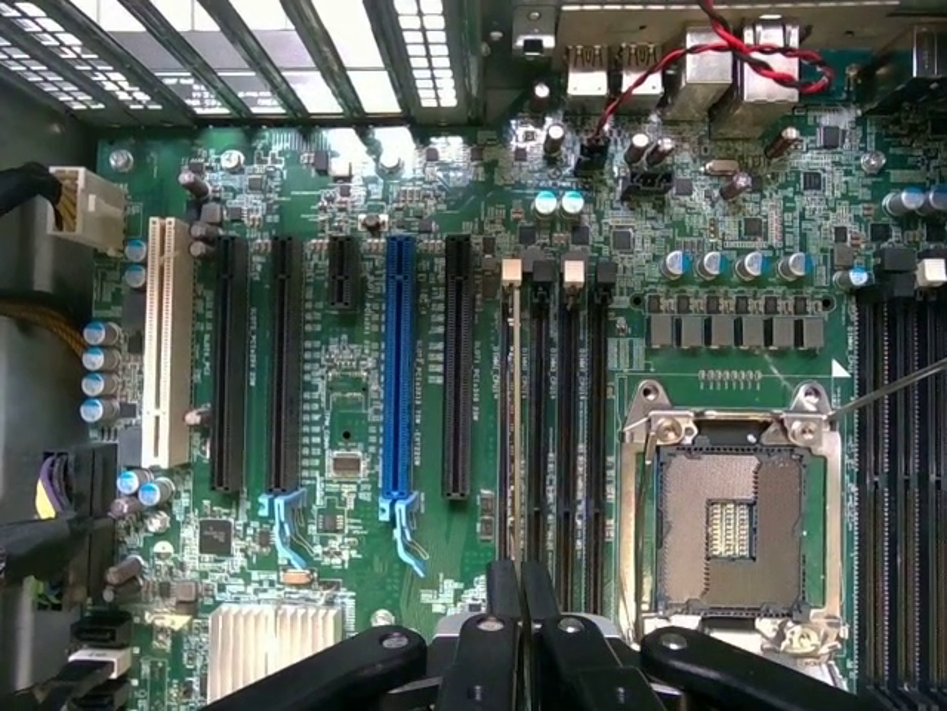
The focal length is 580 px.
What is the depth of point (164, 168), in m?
0.21
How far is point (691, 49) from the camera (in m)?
0.16
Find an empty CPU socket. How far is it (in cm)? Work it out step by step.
Position in the image: (734, 526)
Edges: (732, 615), (734, 446)
Span in the image = sqrt((734 - 732)^2 + (615 - 446)^2) = 169 px
Real span ≈ 5.8 cm
Depth = focal length * real span / span in the image = 580 * 5.8 / 169 = 19.9 cm
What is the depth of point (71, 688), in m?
0.19
